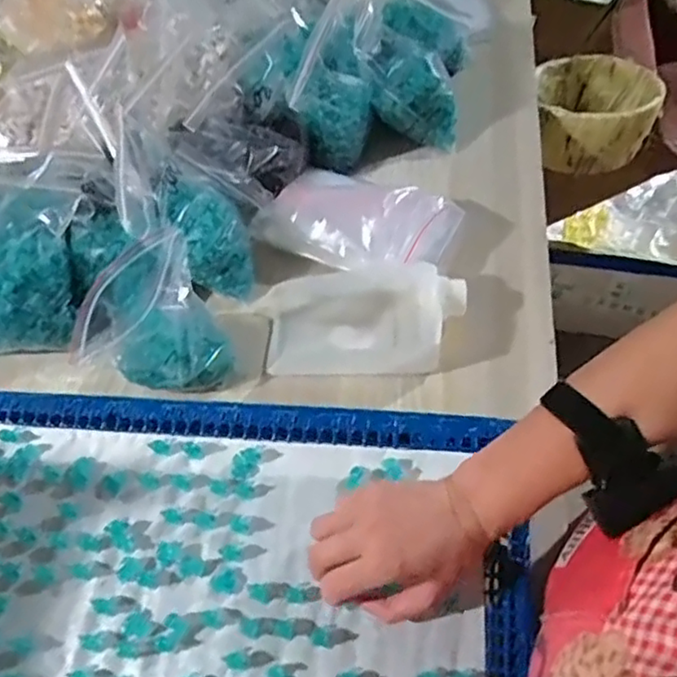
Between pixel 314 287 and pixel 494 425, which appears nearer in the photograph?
pixel 494 425

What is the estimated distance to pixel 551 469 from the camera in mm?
416

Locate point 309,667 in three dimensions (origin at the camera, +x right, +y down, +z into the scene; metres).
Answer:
(-0.021, 0.237, 0.457)

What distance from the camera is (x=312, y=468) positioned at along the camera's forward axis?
531 millimetres

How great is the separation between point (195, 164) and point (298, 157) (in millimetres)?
121

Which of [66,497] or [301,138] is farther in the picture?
[301,138]

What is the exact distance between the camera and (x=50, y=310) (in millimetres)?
639

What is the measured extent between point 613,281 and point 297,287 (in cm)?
88.4

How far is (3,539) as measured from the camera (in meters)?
0.505

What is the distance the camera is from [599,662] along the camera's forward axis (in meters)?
0.344

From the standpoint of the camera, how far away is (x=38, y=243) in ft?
2.061

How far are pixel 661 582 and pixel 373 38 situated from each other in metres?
0.607

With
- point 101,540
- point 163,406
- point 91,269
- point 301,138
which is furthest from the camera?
point 301,138

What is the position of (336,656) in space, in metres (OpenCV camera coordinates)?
(-0.002, 0.228, 0.456)

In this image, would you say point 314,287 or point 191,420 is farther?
point 314,287

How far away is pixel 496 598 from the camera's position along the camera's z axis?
470mm

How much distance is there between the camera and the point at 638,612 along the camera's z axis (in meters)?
0.345

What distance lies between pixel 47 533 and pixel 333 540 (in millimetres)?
241

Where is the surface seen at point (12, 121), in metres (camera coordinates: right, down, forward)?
(-0.392, -0.260, 0.778)

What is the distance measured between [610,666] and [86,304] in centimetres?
47.4

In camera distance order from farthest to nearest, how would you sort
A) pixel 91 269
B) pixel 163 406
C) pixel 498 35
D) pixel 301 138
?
pixel 498 35 → pixel 301 138 → pixel 91 269 → pixel 163 406

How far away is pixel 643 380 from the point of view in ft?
1.238

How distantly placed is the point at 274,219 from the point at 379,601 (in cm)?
42.0
